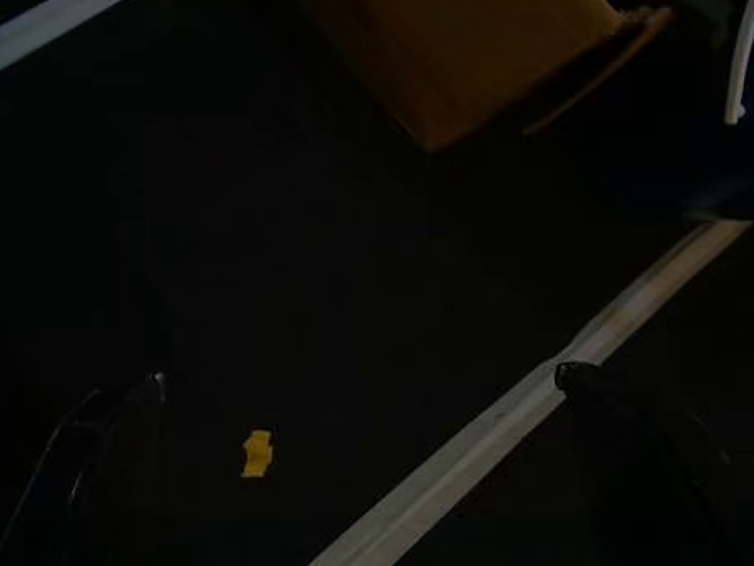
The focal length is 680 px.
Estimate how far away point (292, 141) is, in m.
0.601
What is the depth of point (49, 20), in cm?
56.4
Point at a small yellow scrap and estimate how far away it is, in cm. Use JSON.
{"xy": [260, 452], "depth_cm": 55.6}
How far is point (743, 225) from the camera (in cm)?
72.4
